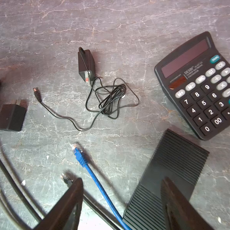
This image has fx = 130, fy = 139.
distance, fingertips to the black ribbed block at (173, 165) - 13 cm
